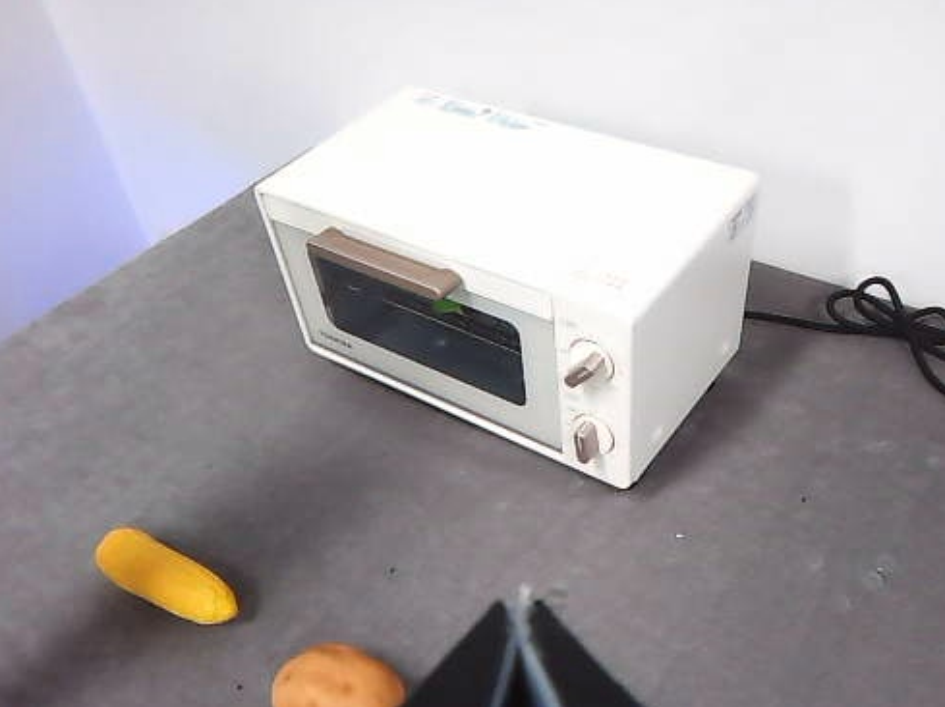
width across the yellow vegetable at [155, 572]: 4.0 centimetres
the potato at [333, 692] distance from lens: 56.5 centimetres
distance from camera to the yellow vegetable at [155, 572]: 66.3 centimetres
